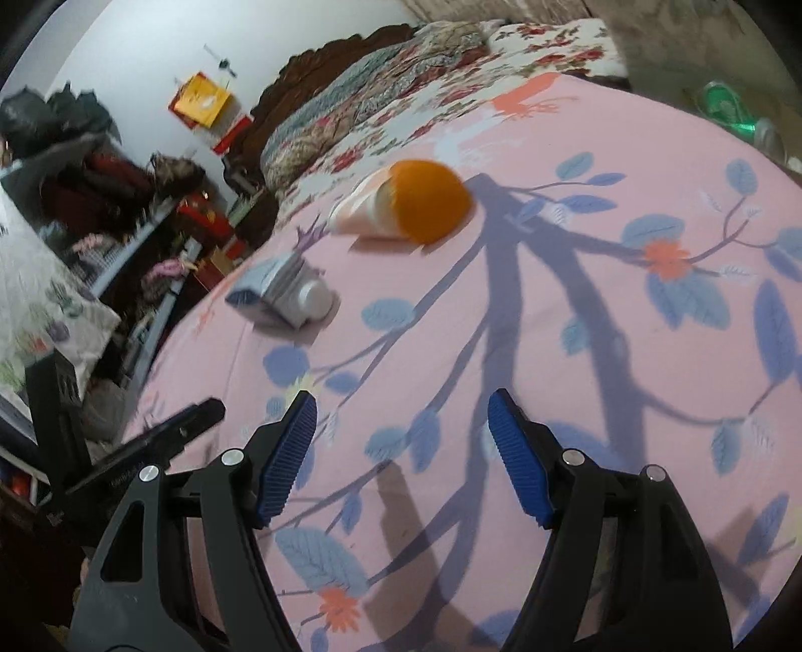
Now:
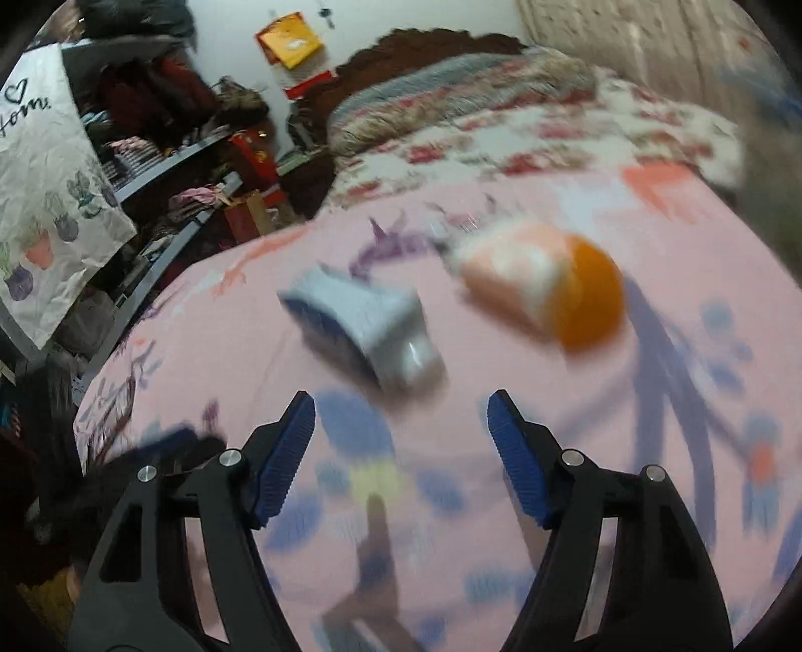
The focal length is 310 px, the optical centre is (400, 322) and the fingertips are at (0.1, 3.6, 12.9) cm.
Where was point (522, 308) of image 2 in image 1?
[375, 230]
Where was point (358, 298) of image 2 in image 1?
[263, 270]
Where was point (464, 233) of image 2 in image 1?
[342, 201]
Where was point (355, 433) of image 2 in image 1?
[286, 369]
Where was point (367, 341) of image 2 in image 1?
[269, 295]
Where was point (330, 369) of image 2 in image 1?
[271, 337]
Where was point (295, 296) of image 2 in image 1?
[232, 292]
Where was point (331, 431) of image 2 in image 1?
[273, 376]
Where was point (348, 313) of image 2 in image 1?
[258, 283]
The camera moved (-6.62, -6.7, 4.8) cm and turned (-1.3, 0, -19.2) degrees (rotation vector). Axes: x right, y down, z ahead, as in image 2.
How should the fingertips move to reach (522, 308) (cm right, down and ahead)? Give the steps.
In image 1: (375, 230)
Lens distortion: small
With the camera's turn undone = (375, 230) rotated by (1.3, 0, 19.2) degrees = (408, 219)
Shift in x = 408 - 522 = -114 px
Pixels from centre = 408 - 400 = 8 px
Depth = (focal length * move right - pixels from centre * move ahead) / shift = (310 * (-6.62) - 8 * 4.8) / (-114) = (-2052.2 - 38.4) / (-114) = -2090.6 / (-114) = 18.3 cm
Right of the camera ≈ 7.6 cm
Down from the camera ≈ -0.9 cm
Offset = (right, down, depth) - fingertips = (7.6, -0.9, 18.3) - (0.1, 3.6, 12.9) = (7.5, -4.5, 5.4) cm
Between the fingers? no
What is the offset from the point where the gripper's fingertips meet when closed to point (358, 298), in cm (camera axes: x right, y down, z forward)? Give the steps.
In image 1: (263, 270)
Lens distortion: too large to triangulate
Depth by eye ≈ 18.2 cm
Right of the camera = (x - centre x) * depth / focal length = (358 - 400) * 18.2 / 310 = -2.5 cm
Down from the camera = (y - centre y) * depth / focal length = (298 - 322) * 18.2 / 310 = -1.4 cm
Offset = (right, down, depth) - fingertips = (-2.5, -1.4, 18.2) - (0.1, 3.6, 12.9) = (-2.6, -5.0, 5.3) cm
Between the fingers? no
